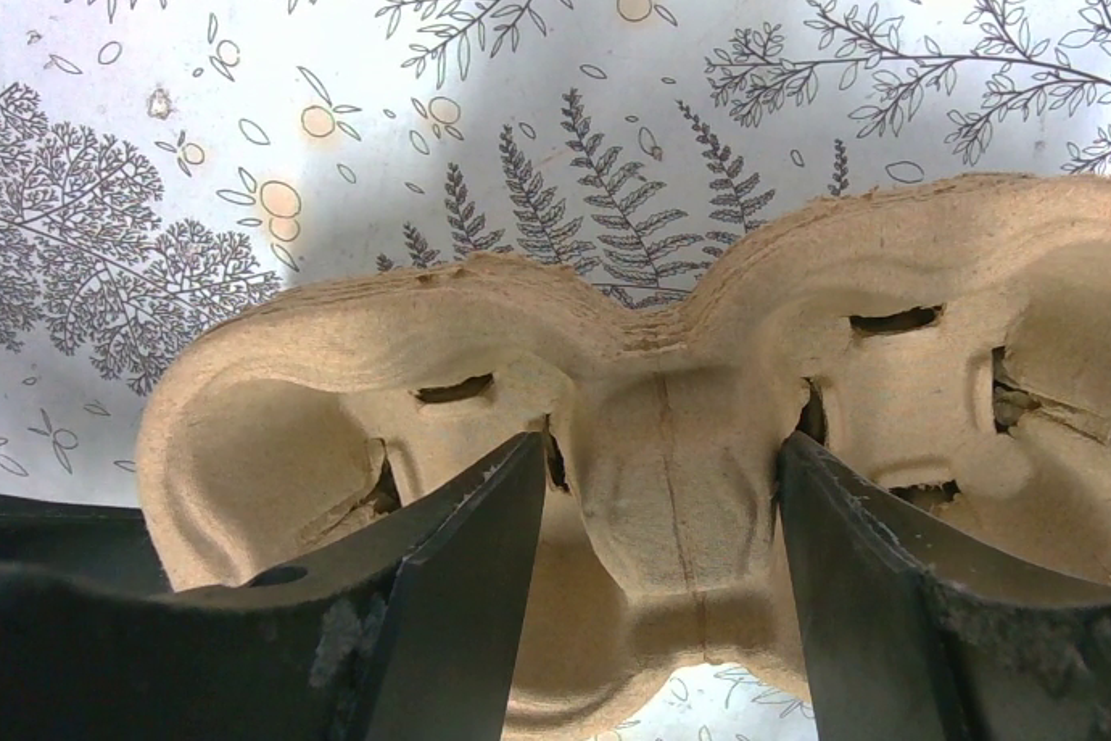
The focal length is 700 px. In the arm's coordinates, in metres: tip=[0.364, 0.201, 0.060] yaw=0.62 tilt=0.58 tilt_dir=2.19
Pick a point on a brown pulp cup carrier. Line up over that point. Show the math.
Brown pulp cup carrier: at (1003, 318)
Going straight down, the gripper lands at: (658, 447)
Gap right in the image ~ 0.072 m
Gap up in the image ~ 0.027 m
Image right, in the arm's axes = (cos(yaw), sin(yaw)) = (cos(0.62), sin(0.62)) = (0.814, 0.581)
Image up, in the arm's axes = (-sin(yaw), cos(yaw)) = (-0.581, 0.814)
Move = gap right * image right + gap up * image up = 0.072 * (0.814, 0.581) + 0.027 * (-0.581, 0.814) = (0.043, 0.064) m
New position = tip + move = (0.364, 0.201) + (0.043, 0.064) = (0.407, 0.265) m
Length of the move = sqrt(0.043**2 + 0.064**2) = 0.077 m
Lined up already (within 0.02 m)? 0.077 >= 0.02, so no
